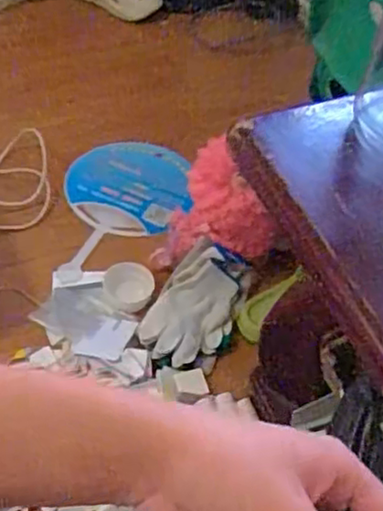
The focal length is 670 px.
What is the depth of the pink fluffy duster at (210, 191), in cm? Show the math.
Edges: (225, 135), (225, 249)
Actual size ≈ 19.5 cm
Size in pixels = 249 - 135 = 114 px
Depth = focal length · actual size / size in pixels = 670 · 19.5 / 114 = 114.6 cm
